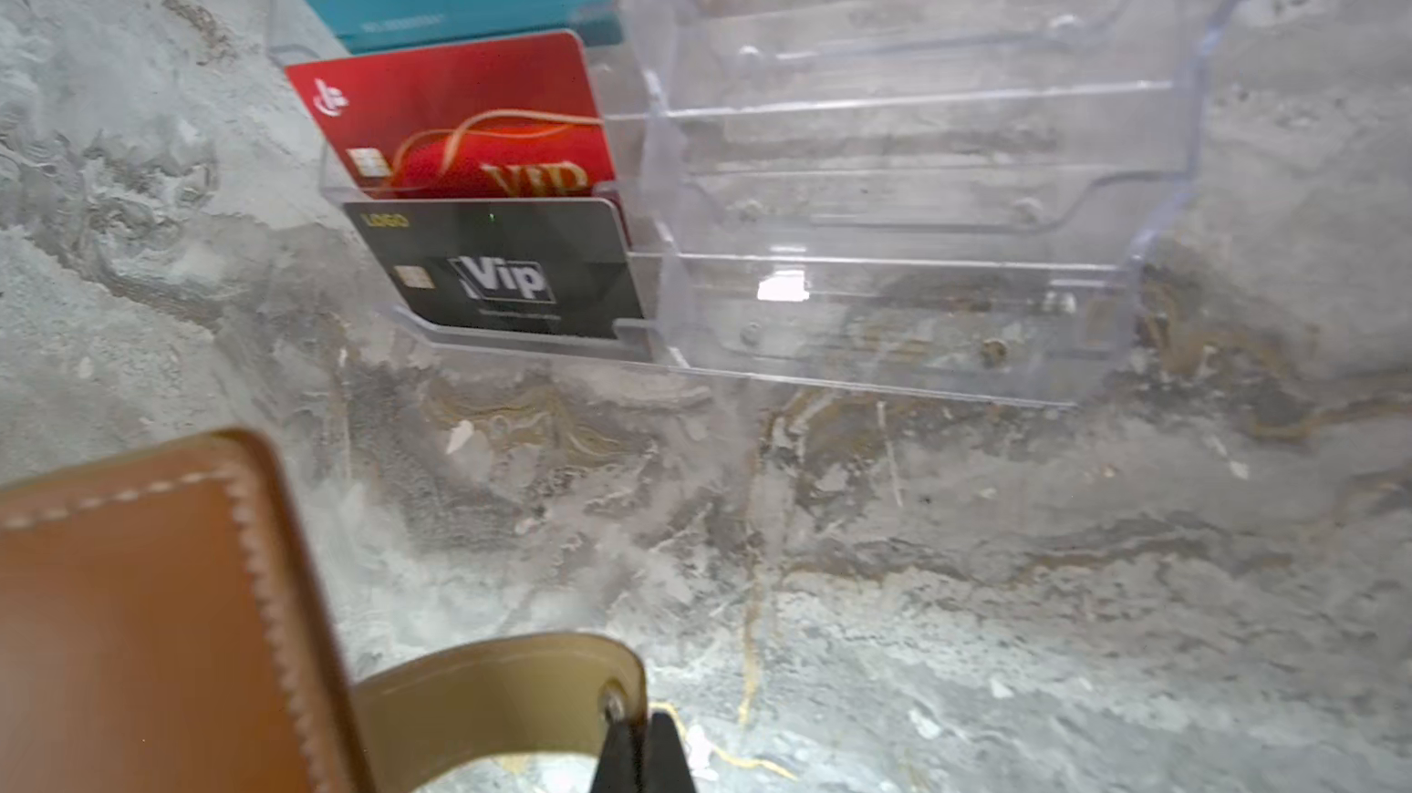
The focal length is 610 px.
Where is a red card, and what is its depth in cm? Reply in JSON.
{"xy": [450, 121], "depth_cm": 15.4}
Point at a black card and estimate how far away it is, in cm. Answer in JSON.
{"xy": [510, 265], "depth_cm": 17.2}
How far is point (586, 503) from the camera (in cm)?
19.0
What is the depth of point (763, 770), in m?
0.162
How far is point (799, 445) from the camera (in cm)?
17.0
